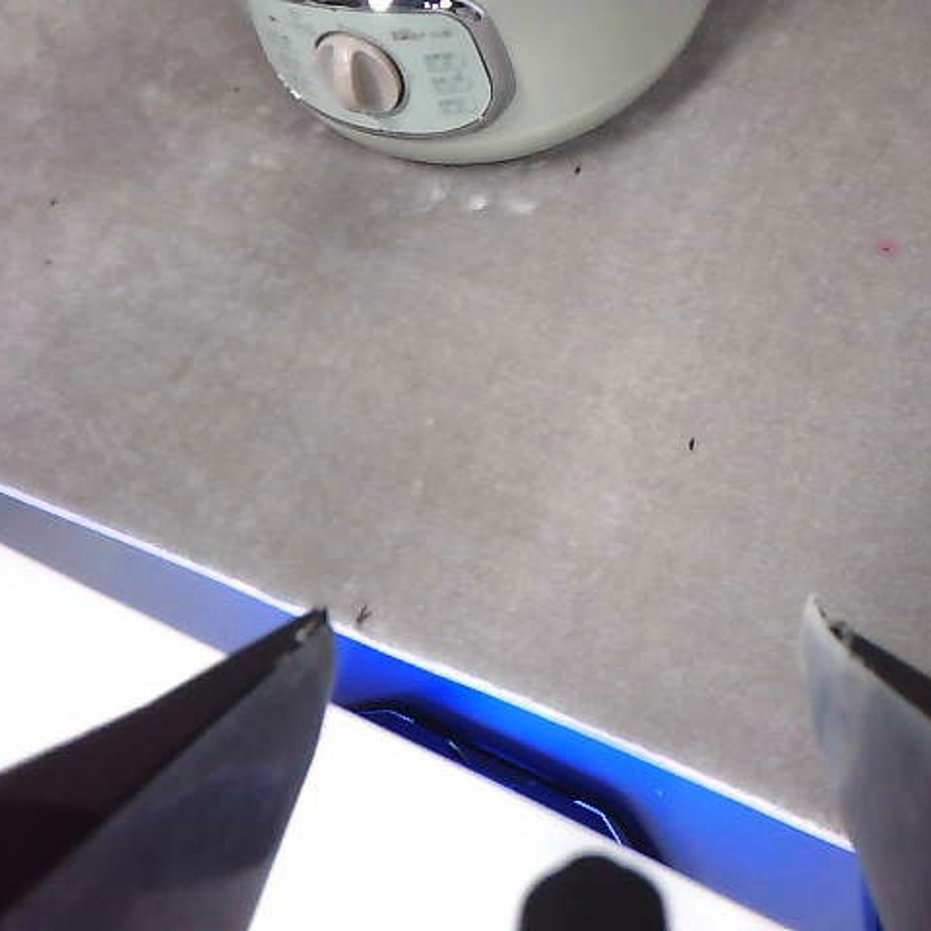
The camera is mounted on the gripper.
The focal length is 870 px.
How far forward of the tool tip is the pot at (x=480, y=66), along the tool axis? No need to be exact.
29 cm

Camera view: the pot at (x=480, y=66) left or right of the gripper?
Left

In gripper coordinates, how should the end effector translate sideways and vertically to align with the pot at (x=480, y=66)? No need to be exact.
Left: 4 cm / up: 9 cm

